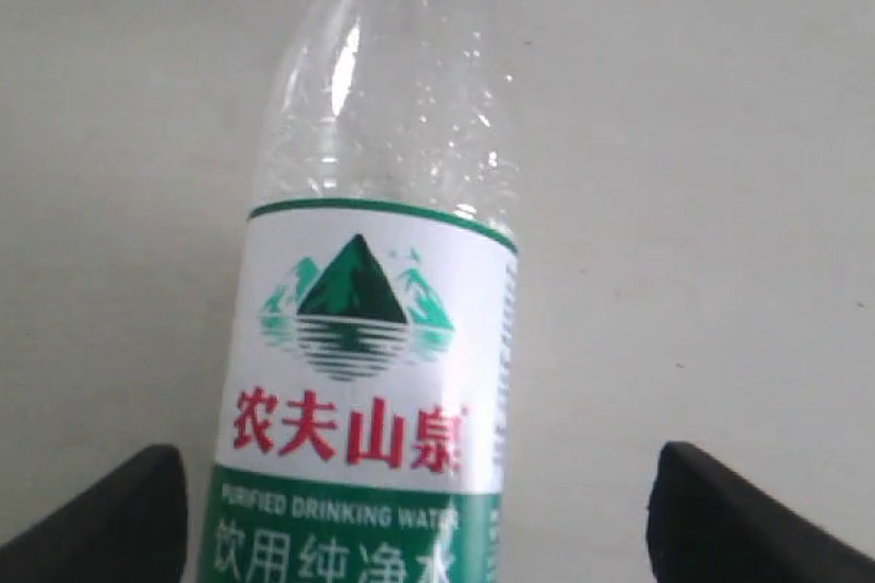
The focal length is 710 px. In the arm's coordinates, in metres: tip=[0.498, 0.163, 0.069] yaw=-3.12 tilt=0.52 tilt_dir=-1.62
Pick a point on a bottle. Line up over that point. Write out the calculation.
Bottle: at (360, 449)
Where the gripper would land: (421, 488)
Error right in the image ≈ -0.011 m
Error up in the image ≈ 0.007 m
Image right, in the arm's axes = (cos(yaw), sin(yaw)) = (cos(-3.12), sin(-3.12)) = (-1.000, -0.022)
Image up, in the arm's axes = (-sin(yaw), cos(yaw)) = (0.022, -1.000)
Move = error right × image right + error up × image up = -0.011 × (-1.000, -0.022) + 0.007 × (0.022, -1.000) = (0.011, -0.007) m
New position = tip + move = (0.498, 0.163) + (0.011, -0.007) = (0.509, 0.156) m
Distance to move = √(0.011² + (-0.007)²) = 0.013 m
Lined up before the move (within 0.02 m)? 0.013 < 0.02, so yes
